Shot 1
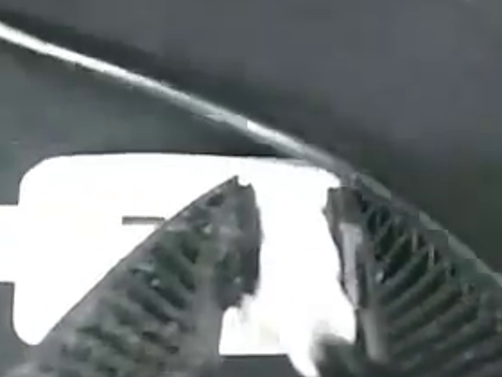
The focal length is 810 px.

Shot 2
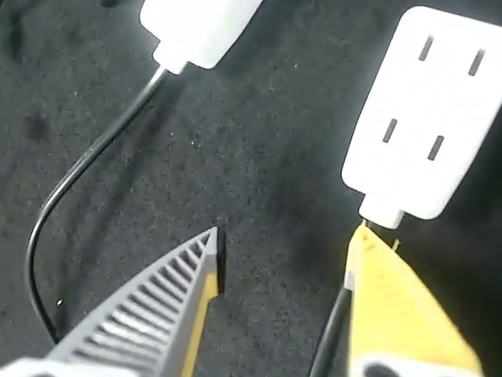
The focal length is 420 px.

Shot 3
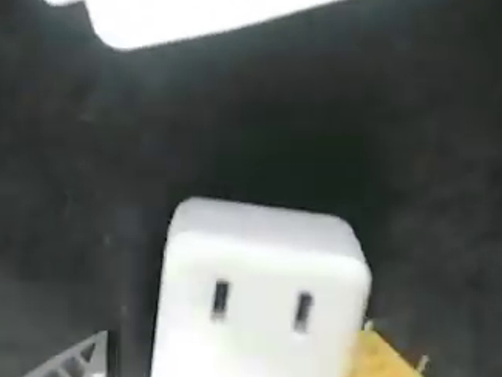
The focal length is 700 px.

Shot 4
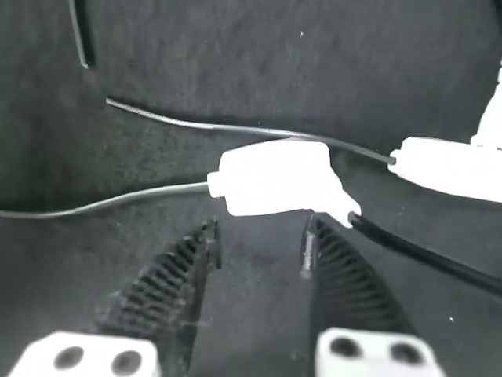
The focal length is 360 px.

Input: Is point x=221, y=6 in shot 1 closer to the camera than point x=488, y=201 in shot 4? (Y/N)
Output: Y
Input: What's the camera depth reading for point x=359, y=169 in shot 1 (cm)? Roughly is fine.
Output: Around 14 cm
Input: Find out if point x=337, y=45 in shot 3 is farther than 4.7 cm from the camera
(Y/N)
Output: Y
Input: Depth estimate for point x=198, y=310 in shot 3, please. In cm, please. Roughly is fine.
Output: Around 11 cm
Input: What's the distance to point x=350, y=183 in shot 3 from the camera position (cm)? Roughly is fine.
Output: Around 12 cm
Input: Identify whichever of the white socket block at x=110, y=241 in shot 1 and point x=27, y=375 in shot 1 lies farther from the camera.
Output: The white socket block at x=110, y=241 in shot 1
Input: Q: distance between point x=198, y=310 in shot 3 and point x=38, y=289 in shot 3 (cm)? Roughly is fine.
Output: Around 3 cm
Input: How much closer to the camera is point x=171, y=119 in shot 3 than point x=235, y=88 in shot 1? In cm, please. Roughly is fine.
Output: 2 cm
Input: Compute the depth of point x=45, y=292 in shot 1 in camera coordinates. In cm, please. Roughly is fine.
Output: Around 14 cm
